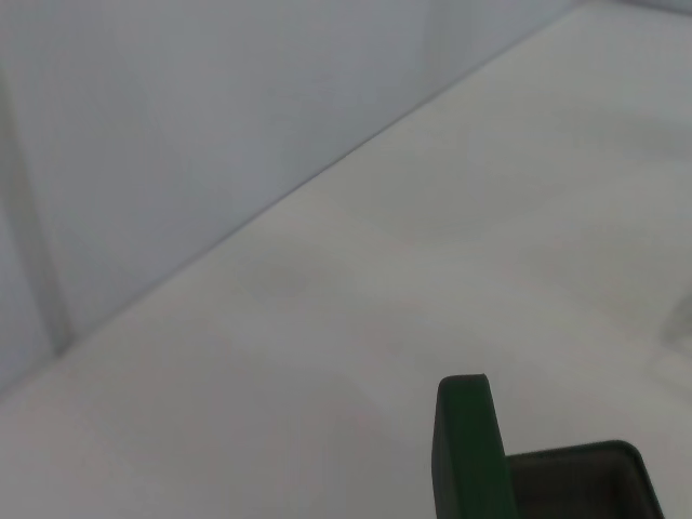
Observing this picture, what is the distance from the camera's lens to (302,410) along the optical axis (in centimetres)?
35.3

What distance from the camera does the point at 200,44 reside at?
37.8cm

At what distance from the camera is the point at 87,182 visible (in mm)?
355

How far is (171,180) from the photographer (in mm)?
402

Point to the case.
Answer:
(508, 465)

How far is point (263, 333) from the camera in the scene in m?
0.40

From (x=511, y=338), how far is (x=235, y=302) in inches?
6.76

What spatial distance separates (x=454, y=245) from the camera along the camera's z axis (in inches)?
18.05

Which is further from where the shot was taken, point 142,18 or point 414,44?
point 414,44

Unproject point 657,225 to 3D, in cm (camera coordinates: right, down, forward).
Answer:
(22.6, -2.6, 47.2)

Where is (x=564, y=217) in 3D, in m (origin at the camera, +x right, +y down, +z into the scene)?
(0.164, -0.033, 0.481)

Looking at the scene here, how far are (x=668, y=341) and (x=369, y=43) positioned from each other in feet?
0.97

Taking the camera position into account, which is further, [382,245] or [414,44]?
[414,44]

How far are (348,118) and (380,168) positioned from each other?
47mm

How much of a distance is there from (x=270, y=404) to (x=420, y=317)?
10.8 centimetres

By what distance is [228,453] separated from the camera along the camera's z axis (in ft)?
1.10

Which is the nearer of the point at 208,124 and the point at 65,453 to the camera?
the point at 65,453

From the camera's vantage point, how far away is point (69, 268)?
369mm
